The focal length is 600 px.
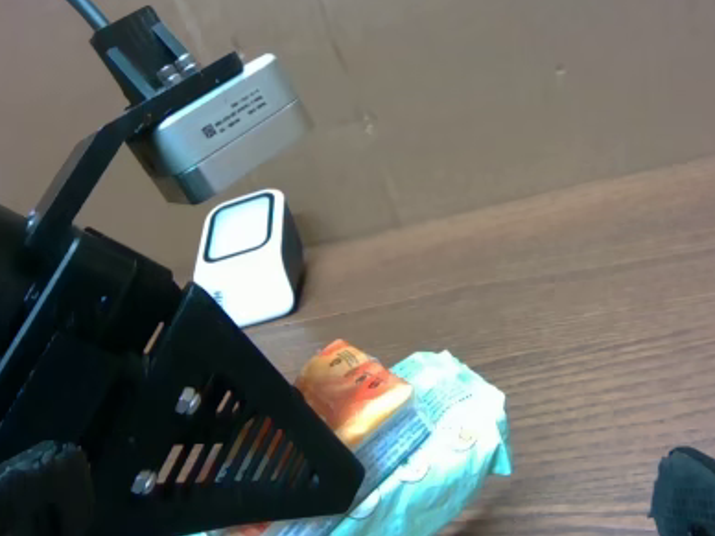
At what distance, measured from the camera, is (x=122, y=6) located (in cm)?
59.6

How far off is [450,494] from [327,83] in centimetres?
46.8

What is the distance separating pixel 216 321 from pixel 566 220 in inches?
17.79

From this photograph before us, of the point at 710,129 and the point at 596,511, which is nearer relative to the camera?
the point at 596,511

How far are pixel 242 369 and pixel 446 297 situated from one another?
35.7cm

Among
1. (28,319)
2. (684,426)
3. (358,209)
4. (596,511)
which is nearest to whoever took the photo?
(28,319)

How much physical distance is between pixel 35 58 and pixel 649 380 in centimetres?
66.9

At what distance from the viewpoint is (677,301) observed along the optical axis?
15.16 inches

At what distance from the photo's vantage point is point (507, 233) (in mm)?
550

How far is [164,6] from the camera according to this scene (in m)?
0.587

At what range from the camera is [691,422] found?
0.989 ft

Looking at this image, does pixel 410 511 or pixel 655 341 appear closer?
pixel 410 511

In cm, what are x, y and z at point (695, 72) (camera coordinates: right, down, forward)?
(29.8, -17.2, 51.3)

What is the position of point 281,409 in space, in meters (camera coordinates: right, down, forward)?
(-0.020, 0.037, 0.156)

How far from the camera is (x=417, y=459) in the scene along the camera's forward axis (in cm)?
20.7

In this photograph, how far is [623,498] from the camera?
0.915 feet

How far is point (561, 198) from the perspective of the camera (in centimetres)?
57.3

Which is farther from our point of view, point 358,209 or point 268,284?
point 358,209

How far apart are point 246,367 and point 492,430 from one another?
109mm

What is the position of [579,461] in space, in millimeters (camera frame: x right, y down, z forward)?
(115, 100, 306)

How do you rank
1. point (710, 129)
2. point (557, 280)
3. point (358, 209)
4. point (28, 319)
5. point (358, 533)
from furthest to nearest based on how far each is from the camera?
point (358, 209)
point (710, 129)
point (557, 280)
point (358, 533)
point (28, 319)

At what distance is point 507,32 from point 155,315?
486 mm

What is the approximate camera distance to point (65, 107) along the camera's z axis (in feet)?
2.207
